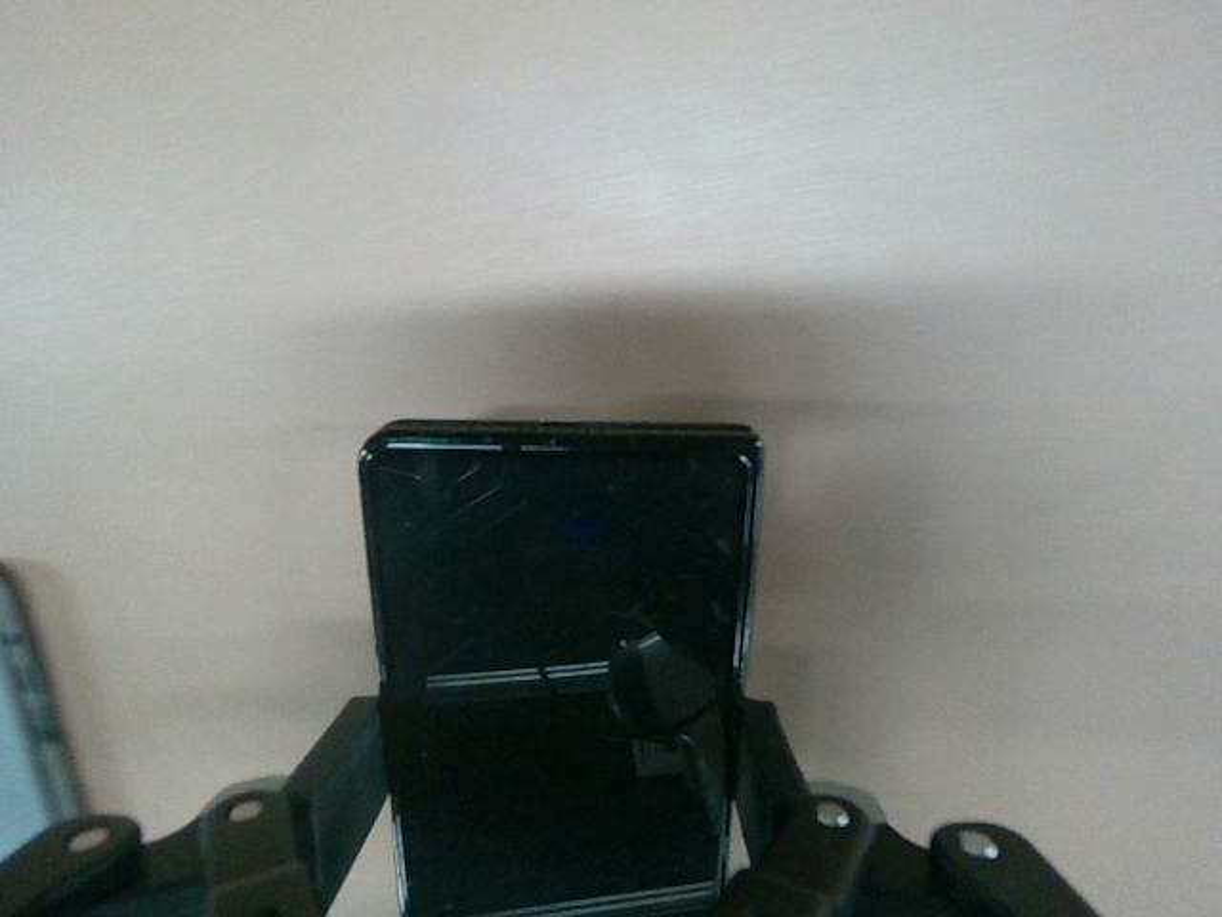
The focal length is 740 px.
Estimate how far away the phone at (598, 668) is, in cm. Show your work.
Actual size ≈ 6.8 cm
Opposite edges: (380, 668), (743, 668)
Size in pixels = 743 - 380 = 363 px
Depth = focal length × actual size / size in pixels = 740 × 6.8 / 363 = 13.9 cm
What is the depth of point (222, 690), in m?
0.200
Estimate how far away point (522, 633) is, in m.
0.136
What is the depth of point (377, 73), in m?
0.157
